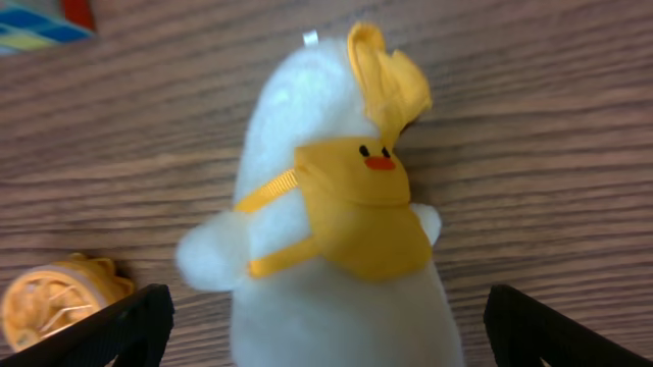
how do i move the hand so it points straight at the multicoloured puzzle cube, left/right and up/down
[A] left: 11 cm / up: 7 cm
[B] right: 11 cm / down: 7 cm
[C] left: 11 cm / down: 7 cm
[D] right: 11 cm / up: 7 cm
[A]
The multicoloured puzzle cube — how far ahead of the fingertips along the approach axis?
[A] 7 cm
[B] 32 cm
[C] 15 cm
[A]
